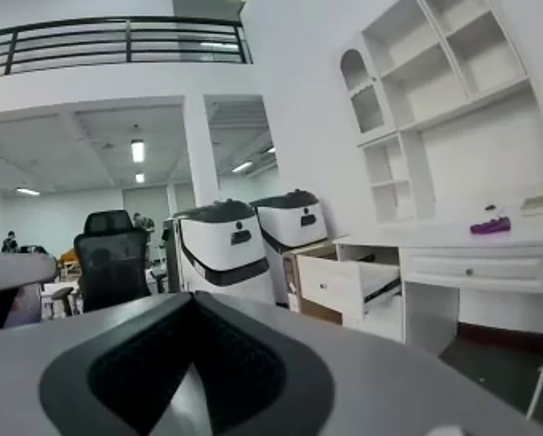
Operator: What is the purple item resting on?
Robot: A white desk
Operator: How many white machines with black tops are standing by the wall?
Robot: Two
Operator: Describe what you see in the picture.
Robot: A large indoor room with a white desk and shelving unit with an open drawer, two white and black machines, a black office chair, and a railing on an upper level.
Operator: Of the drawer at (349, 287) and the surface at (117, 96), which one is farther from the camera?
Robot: The surface at (117, 96)
